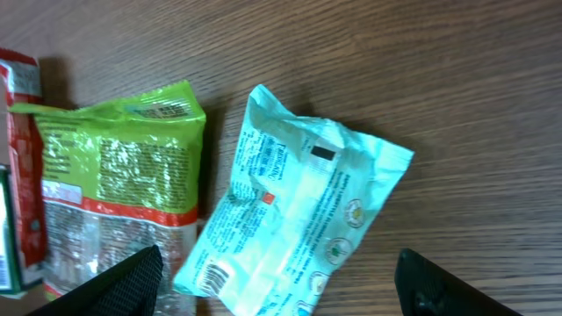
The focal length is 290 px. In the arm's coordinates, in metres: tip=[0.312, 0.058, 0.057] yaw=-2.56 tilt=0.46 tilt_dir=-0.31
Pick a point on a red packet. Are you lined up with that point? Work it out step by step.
Red packet: at (18, 65)
Where the gripper would land: (300, 231)
Gap right in the picture ≈ -0.210 m
Gap up in the picture ≈ 0.092 m
Picture right, in the arm's axes = (cos(yaw), sin(yaw)) = (cos(-2.56), sin(-2.56)) = (-0.836, -0.549)
Picture up, in the arm's axes = (-sin(yaw), cos(yaw)) = (0.549, -0.836)
Move = gap right × picture right + gap up × picture up = -0.210 × (-0.836, -0.549) + 0.092 × (0.549, -0.836) = (0.226, 0.038) m
Goal = tip + move = (0.312, 0.058) + (0.226, 0.038) = (0.538, 0.096) m
Length of the move = √(0.226² + 0.038²) = 0.229 m
Lined up (within 0.02 m)? 0.229 ≥ 0.02, so no
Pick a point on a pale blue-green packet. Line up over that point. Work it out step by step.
Pale blue-green packet: at (319, 171)
Where the gripper would land: (300, 231)
Gap right in the picture ≈ 0.008 m
Gap up in the picture ≈ 0.027 m
Picture right, in the arm's axes = (cos(yaw), sin(yaw)) = (cos(-2.56), sin(-2.56)) = (-0.836, -0.549)
Picture up, in the arm's axes = (-sin(yaw), cos(yaw)) = (0.549, -0.836)
Move = gap right × picture right + gap up × picture up = 0.008 × (-0.836, -0.549) + 0.027 × (0.549, -0.836) = (0.008, -0.027) m
Goal = tip + move = (0.312, 0.058) + (0.008, -0.027) = (0.320, 0.031) m
Length of the move = √(0.008² + (-0.027)²) = 0.028 m
Already lined up (within 0.02 m)? 0.028 ≥ 0.02, so no
